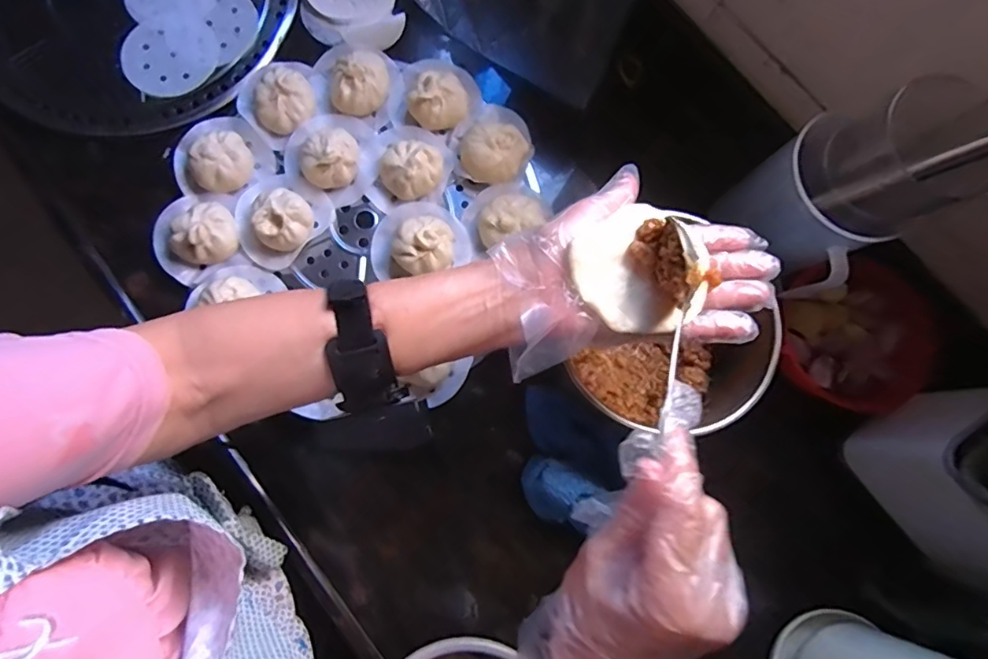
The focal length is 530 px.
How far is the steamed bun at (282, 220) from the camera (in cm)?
50.5
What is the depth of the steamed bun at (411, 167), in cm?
52.3
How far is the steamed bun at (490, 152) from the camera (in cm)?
52.9
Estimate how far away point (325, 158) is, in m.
0.499
